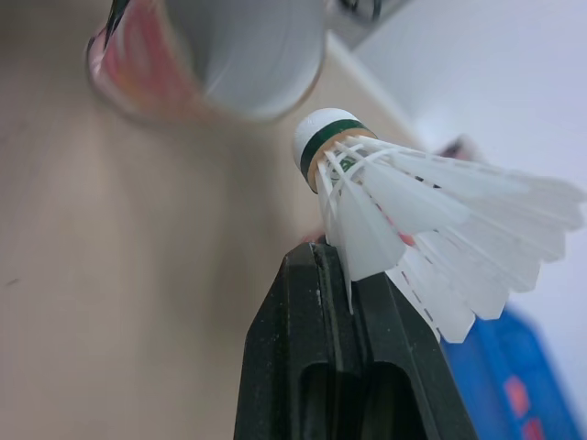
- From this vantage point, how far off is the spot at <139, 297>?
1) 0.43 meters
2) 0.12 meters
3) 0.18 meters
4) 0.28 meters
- 3) 0.18 meters
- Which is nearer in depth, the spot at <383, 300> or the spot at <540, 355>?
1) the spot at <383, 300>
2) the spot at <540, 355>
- 1) the spot at <383, 300>
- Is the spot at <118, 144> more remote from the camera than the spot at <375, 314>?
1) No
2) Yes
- 2) Yes
